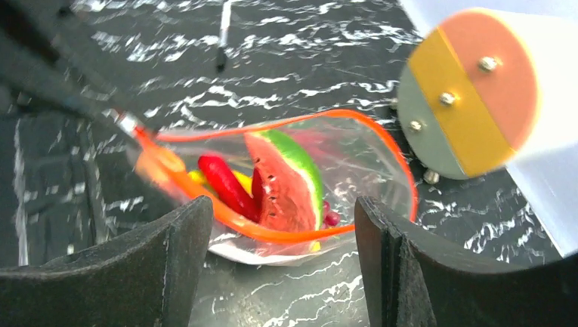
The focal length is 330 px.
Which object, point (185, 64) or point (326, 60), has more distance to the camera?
point (326, 60)

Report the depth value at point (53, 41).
16.4 centimetres

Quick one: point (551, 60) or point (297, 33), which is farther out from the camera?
point (297, 33)

